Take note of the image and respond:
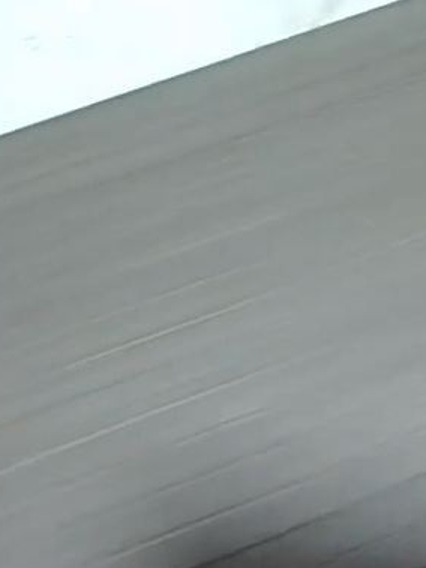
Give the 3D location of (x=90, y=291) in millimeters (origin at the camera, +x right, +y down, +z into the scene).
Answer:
(-50, 2, 379)

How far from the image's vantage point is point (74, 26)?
20.28 inches

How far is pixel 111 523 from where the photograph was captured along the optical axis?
1.132ft

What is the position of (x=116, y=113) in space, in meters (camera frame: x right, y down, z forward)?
(-0.044, -0.078, 0.406)

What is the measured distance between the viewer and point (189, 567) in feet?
1.10

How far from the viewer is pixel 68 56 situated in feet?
1.66

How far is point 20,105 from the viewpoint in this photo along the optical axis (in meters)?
0.50

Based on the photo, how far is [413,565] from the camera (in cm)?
32.2

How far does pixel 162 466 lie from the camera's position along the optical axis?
0.35 m

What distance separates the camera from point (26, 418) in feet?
1.20

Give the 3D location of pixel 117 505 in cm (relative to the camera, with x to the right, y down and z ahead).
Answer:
(-3.4, 8.1, 34.8)

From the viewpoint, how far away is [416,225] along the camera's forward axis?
1.176 ft
